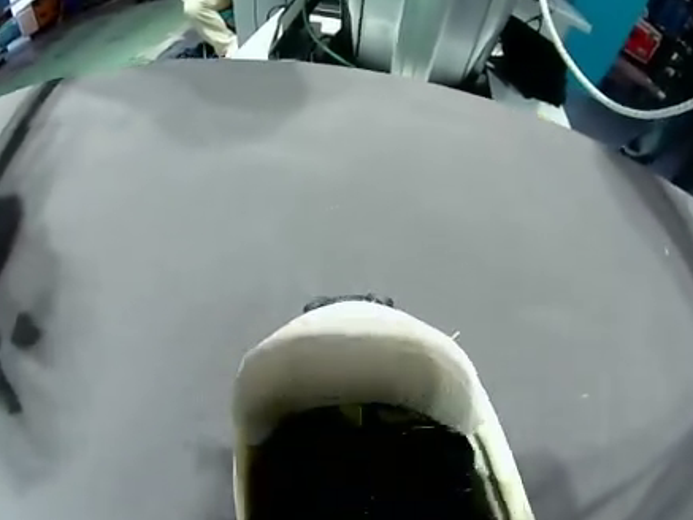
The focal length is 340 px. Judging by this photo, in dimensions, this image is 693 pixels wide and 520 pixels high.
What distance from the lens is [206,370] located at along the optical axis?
0.15m

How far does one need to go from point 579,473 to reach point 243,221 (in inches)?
9.98

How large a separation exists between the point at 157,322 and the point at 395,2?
23.01 inches

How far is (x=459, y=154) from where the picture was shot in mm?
234

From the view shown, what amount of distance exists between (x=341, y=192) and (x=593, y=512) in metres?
0.26

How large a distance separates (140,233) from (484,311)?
0.22 metres

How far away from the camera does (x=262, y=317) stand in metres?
0.17

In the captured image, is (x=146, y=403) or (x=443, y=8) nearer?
(x=146, y=403)

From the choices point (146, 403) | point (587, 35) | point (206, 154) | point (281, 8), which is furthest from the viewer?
point (587, 35)

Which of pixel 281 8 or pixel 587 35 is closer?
pixel 281 8

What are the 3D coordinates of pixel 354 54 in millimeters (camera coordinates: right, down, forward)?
(5, -431, 612)

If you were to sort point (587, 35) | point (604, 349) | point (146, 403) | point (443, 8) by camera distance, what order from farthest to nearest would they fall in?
point (587, 35) > point (443, 8) > point (604, 349) > point (146, 403)

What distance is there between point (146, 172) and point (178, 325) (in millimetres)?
126

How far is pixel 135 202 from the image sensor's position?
201 millimetres

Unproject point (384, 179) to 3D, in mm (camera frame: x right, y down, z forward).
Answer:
(24, -53, 216)

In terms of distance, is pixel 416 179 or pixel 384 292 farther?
pixel 416 179

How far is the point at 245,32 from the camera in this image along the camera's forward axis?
92.2 centimetres

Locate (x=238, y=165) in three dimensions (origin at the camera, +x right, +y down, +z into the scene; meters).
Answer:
(-0.075, -0.065, 0.217)

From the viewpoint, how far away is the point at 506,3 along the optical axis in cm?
43.7

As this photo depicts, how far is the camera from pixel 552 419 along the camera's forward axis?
14.7cm

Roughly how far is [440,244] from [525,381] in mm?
95

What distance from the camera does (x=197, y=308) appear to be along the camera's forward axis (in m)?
0.17

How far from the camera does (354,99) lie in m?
0.26
